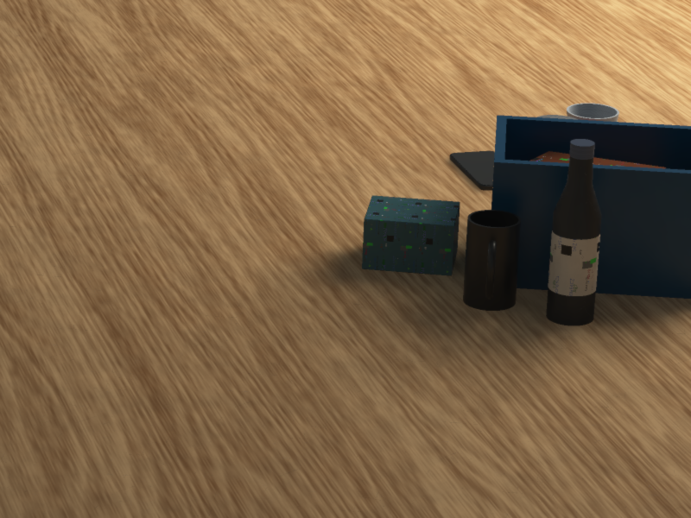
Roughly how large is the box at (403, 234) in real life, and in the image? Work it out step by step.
True span ≈ 12.2 cm
Edges: (364, 232), (457, 238)
Span in pixels = √((457 - 364)² + (238 - 232)²) = 93 px
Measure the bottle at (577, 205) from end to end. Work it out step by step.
True span ≈ 23.5 cm
Edges: (569, 324), (582, 139)
Span in pixels = √((582 - 569)² + (324 - 139)²) = 185 px
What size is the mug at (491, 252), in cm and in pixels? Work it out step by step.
True span ≈ 13.0 cm
Edges: (489, 310), (494, 209)
Span in pixels = √((494 - 489)² + (310 - 209)²) = 101 px
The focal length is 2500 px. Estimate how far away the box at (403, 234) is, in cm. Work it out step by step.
Distance from the camera = focal length × true span / span in pixels = 2500 × 12.2 / 93 = 328.0 cm
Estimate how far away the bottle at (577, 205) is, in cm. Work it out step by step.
Distance from the camera = focal length × true span / span in pixels = 2500 × 23.5 / 185 = 317.6 cm
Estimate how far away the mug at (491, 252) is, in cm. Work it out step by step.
Distance from the camera = focal length × true span / span in pixels = 2500 × 13.0 / 101 = 321.8 cm
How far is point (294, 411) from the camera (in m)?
2.852
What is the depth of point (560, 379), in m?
2.965
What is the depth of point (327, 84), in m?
4.053
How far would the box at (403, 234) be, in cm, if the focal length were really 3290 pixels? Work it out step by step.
Distance from the camera = focal length × true span / span in pixels = 3290 × 12.2 / 93 = 431.6 cm
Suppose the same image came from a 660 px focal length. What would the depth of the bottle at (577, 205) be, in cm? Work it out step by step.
Distance from the camera = focal length × true span / span in pixels = 660 × 23.5 / 185 = 83.8 cm
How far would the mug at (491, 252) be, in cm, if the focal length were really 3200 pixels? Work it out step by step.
Distance from the camera = focal length × true span / span in pixels = 3200 × 13.0 / 101 = 411.9 cm
